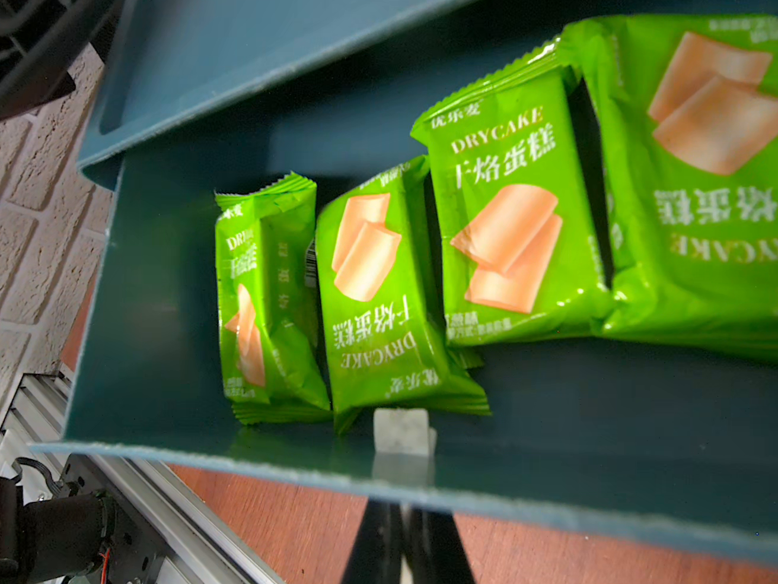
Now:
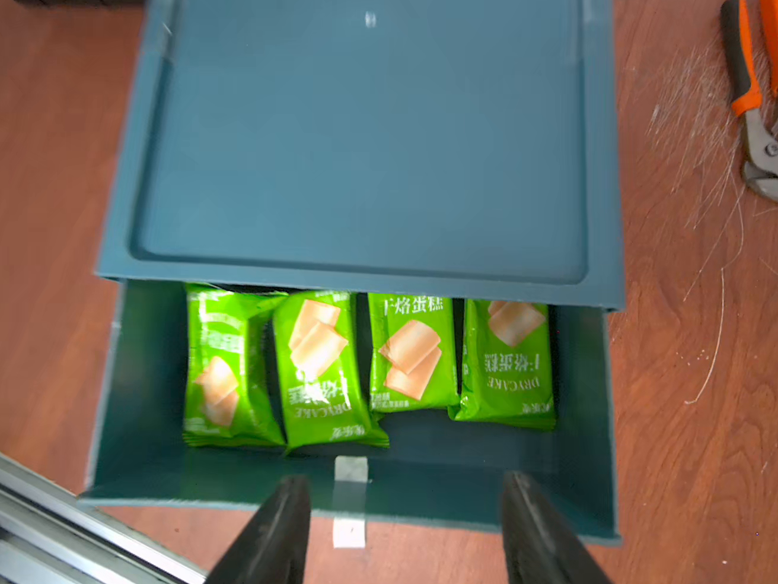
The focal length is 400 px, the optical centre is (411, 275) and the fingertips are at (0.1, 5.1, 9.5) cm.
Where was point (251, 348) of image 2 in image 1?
[278, 270]
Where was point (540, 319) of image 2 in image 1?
out of view
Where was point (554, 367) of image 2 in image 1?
out of view
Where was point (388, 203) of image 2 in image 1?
out of view
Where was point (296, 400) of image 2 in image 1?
[342, 342]
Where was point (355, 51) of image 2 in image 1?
out of view
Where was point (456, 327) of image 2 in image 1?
[587, 166]
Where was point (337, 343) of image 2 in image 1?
[390, 246]
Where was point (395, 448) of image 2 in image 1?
[505, 419]
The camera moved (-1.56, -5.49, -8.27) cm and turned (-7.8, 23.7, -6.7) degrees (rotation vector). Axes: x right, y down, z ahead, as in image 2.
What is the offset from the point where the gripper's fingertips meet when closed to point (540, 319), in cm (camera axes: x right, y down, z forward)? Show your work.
Match in image 1: out of view, so can't triangulate
Estimated depth ≈ 18.6 cm
Right of the camera = (x - centre x) · depth / focal length = (540 - 411) · 18.6 / 400 = 6.0 cm
Down from the camera = (y - centre y) · depth / focal length = (319 - 275) · 18.6 / 400 = 2.0 cm
From the fingertips = (right, down, depth) - fingertips = (6.0, 2.0, 18.6) - (0.1, 5.1, 9.5) = (5.9, -3.1, 9.1) cm
Between the fingers? no
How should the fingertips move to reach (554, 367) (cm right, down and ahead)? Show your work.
Match in image 1: out of view, so can't triangulate
Estimated depth ≈ 19.2 cm
Right of the camera ≈ 6.9 cm
Down from the camera ≈ 4.2 cm
From the fingertips = (right, down, depth) - fingertips = (6.9, 4.2, 19.2) - (0.1, 5.1, 9.5) = (6.8, -0.9, 9.7) cm
Between the fingers? no
